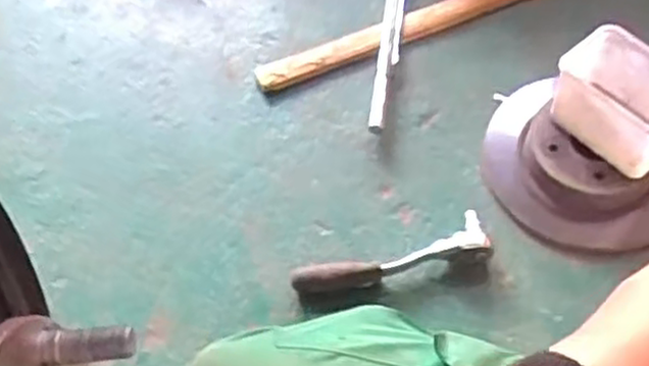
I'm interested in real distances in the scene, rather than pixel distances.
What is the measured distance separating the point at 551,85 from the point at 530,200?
16.9 centimetres

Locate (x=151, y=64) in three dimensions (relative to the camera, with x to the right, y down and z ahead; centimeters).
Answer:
(-25.2, -17.3, 111.4)

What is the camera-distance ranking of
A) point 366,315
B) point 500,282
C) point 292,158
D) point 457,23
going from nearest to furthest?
point 366,315 → point 500,282 → point 292,158 → point 457,23

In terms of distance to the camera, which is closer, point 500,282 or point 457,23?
point 500,282

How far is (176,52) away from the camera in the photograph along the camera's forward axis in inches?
44.19

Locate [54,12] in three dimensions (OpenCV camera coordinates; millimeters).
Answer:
(-428, -270, 1209)

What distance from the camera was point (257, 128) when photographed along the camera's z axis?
1.057m

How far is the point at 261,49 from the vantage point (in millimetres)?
1130

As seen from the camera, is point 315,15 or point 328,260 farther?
point 315,15

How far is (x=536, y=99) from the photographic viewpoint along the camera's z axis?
105.2cm

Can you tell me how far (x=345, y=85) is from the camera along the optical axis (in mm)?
1086

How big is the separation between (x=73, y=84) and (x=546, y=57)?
699 mm

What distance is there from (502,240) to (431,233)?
0.288 feet

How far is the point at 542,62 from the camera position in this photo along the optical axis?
1.133m

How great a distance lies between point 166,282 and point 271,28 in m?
0.431

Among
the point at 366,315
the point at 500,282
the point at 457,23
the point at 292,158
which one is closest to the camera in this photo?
the point at 366,315

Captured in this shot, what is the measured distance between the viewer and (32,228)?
960mm

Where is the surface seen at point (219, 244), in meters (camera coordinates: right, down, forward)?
(-0.133, 0.078, 0.969)

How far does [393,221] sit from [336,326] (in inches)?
13.53

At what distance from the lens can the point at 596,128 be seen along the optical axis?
3.064ft

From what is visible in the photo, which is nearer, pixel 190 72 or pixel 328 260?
pixel 328 260

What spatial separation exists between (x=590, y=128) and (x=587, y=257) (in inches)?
6.20

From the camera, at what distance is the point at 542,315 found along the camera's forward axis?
892 millimetres
